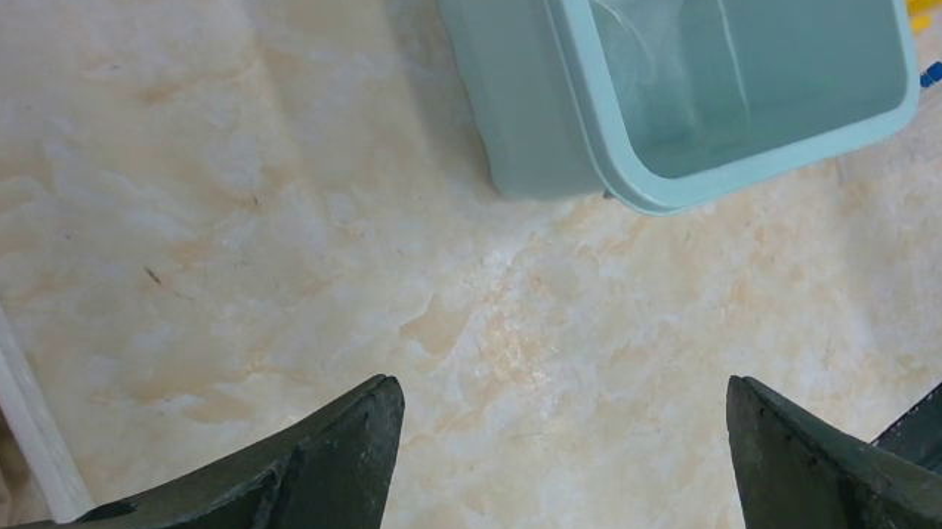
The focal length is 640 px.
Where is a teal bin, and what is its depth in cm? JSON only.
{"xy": [667, 111], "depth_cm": 43.0}
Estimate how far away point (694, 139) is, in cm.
43.7
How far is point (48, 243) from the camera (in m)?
0.26
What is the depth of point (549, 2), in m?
0.23
